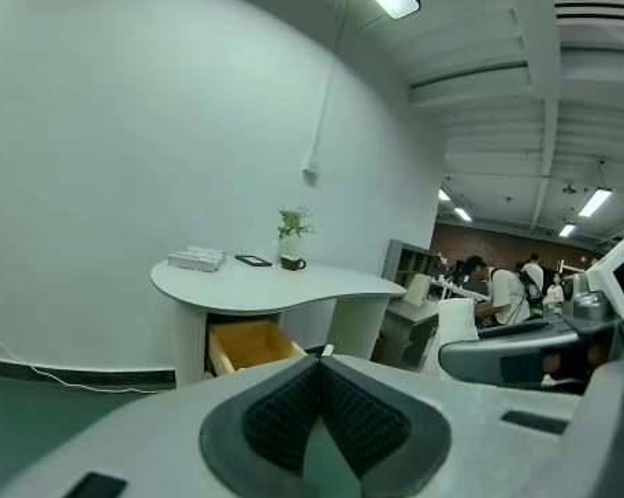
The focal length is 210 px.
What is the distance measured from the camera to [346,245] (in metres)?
1.51

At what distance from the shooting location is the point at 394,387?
62mm

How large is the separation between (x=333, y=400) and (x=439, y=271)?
5.34 m

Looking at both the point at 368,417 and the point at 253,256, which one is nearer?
the point at 368,417

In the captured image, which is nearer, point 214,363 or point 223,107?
point 214,363

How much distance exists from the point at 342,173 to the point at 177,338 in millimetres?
1301

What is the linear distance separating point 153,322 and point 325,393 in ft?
3.63

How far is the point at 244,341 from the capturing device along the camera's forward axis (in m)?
0.64

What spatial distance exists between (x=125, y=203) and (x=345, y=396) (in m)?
1.04

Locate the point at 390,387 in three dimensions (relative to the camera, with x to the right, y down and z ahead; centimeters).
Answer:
(2.8, 4.9, 6.2)

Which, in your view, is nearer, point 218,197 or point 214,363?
point 214,363

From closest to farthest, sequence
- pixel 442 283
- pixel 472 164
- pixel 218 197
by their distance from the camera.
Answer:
pixel 218 197
pixel 472 164
pixel 442 283

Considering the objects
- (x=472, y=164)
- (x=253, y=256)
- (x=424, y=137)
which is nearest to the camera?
(x=253, y=256)

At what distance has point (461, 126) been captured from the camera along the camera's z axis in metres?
2.00

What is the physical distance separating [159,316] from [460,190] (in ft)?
17.99

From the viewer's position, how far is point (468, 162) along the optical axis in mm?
2662

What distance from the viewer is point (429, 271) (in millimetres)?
2301

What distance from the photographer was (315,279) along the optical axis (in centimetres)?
89.8

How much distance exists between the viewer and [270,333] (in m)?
0.68

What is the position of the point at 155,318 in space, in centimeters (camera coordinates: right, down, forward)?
(-76.1, 32.9, 83.1)

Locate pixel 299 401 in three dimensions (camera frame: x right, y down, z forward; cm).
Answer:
(-0.6, 6.5, 7.5)

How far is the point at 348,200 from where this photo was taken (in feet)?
4.69

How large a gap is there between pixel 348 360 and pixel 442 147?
3069 millimetres
